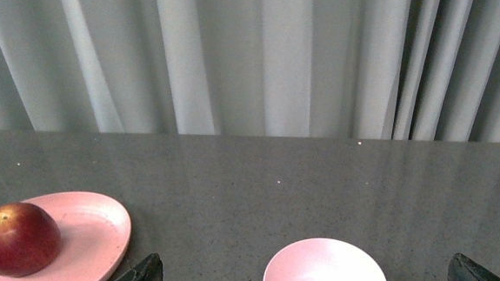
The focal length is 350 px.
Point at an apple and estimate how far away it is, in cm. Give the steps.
Pixel: (30, 242)
Opposite edges: (30, 204), (30, 273)
Span in the image = 273 - 204 = 69 px
True span ~ 8.3 cm
Distance = focal length * true span / span in the image = 350 * 8.3 / 69 = 42.1 cm
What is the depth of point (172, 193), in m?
0.566
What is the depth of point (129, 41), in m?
0.668
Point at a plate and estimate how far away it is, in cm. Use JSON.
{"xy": [94, 223], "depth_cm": 49.5}
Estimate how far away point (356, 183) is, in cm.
58.7
